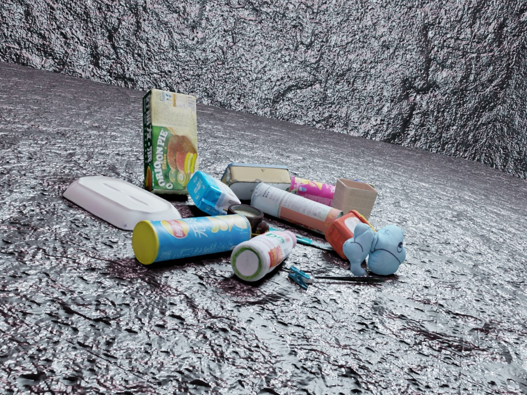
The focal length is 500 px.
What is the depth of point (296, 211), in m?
1.161
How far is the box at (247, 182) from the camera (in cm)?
128.6
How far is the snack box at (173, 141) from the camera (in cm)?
118.6
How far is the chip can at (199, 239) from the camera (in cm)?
88.5
